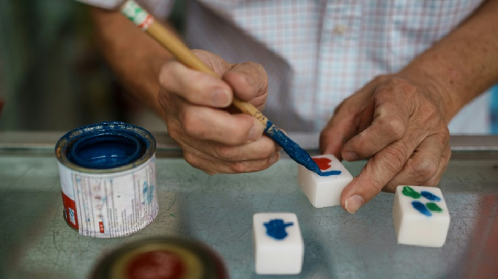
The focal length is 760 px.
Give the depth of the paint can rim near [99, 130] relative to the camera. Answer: 567mm
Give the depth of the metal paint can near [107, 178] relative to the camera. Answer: 520mm
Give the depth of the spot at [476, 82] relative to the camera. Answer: 737mm
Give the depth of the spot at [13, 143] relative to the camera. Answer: 649mm
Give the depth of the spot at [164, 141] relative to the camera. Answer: 666mm
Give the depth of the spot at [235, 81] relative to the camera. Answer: 543mm
